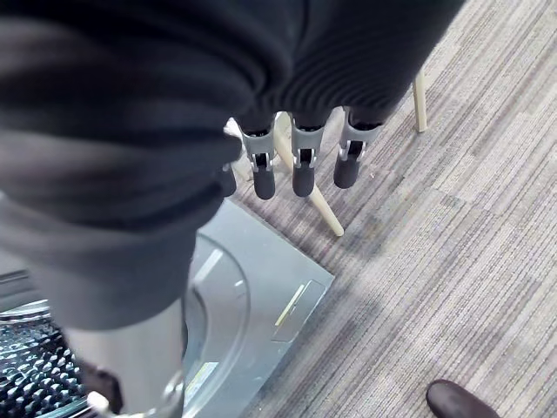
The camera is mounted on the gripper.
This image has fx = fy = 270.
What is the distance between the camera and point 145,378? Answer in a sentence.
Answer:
From the lens, point 145,378 is about 83 mm away.
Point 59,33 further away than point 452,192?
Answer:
No.
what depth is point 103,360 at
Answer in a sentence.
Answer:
Point 103,360 has a depth from the camera of 75 mm.
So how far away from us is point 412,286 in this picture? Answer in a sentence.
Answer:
Point 412,286 is at a depth of 513 mm.
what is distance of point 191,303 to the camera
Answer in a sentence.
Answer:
Point 191,303 lies at roughly 317 mm from the camera.
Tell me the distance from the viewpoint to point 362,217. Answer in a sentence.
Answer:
The range from the camera to point 362,217 is 608 mm.
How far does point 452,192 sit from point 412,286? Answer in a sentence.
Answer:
Taking depth into account, point 412,286 and point 452,192 are 206 mm apart.
